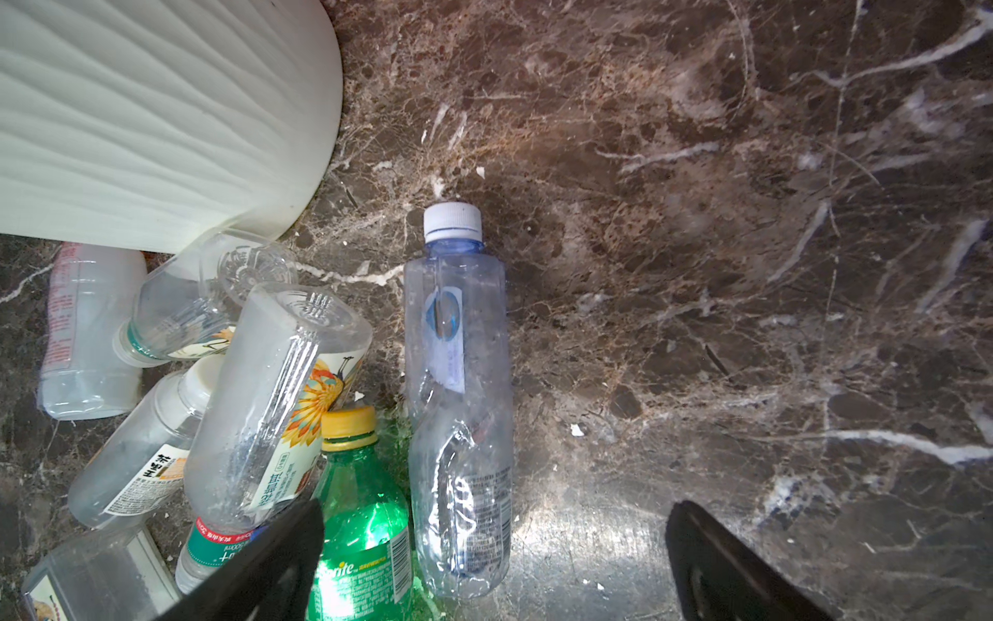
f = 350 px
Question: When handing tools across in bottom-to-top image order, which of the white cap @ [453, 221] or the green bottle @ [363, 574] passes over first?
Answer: the green bottle

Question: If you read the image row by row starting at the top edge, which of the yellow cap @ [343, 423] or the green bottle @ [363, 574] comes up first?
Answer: the yellow cap

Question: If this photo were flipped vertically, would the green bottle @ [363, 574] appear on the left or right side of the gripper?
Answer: left

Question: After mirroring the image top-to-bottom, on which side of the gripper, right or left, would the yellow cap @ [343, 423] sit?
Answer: left

